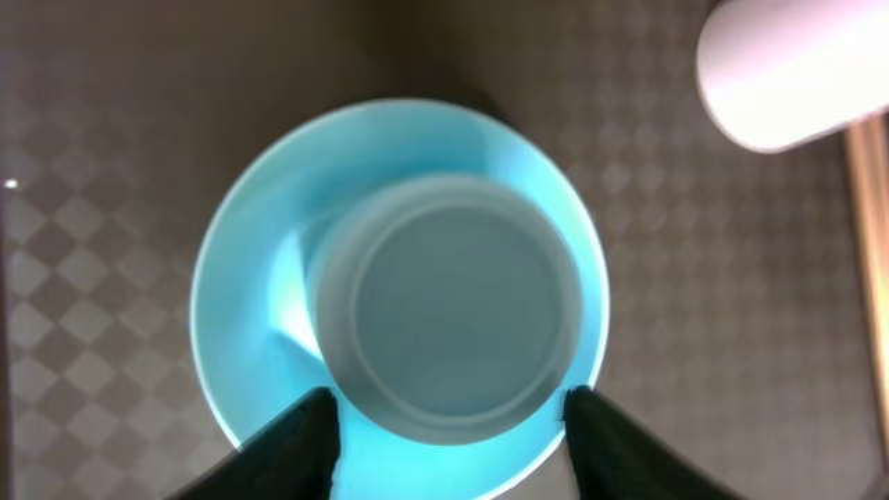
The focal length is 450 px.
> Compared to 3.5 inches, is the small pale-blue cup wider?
no
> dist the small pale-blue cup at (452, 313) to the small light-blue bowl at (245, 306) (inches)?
3.2 inches
